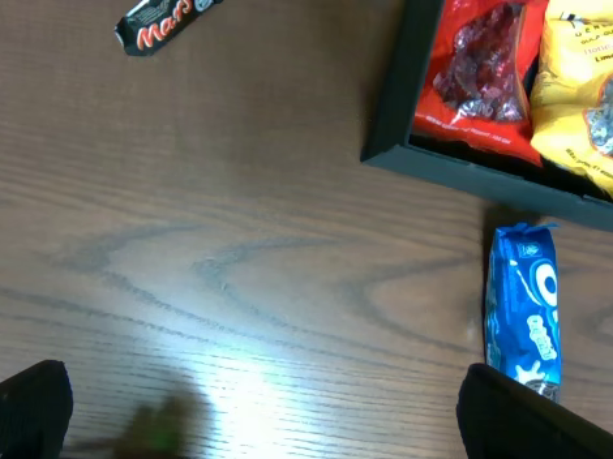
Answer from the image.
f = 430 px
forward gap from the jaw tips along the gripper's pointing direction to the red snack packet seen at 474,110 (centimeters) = 22.0
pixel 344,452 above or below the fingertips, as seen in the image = below
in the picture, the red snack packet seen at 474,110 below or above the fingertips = above
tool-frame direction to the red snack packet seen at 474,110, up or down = up
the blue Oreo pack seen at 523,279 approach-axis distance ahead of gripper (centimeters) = 17.9
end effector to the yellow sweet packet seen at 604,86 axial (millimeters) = 221
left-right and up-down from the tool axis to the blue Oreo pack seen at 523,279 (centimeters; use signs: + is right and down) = 18.3, 8.5
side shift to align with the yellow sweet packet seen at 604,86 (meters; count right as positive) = 0.226
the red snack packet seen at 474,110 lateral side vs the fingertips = right
